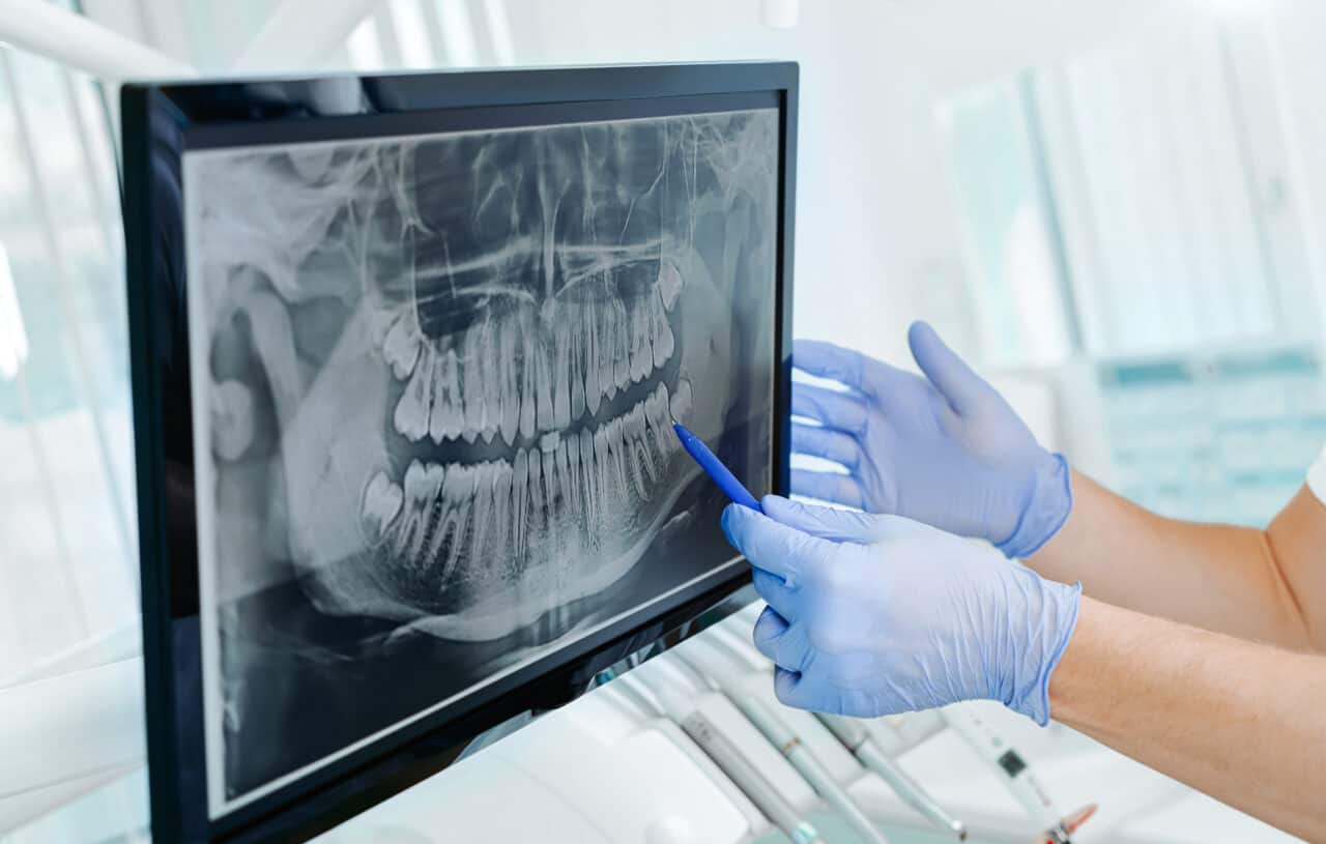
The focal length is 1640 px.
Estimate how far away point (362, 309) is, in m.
0.710
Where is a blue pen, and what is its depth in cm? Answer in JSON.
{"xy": [716, 469], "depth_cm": 88.2}
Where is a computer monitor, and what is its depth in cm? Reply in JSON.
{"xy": [435, 403], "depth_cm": 74.7}
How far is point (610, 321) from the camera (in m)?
0.831
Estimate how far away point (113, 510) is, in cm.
114.4
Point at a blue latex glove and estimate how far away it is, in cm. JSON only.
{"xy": [895, 612], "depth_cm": 90.7}
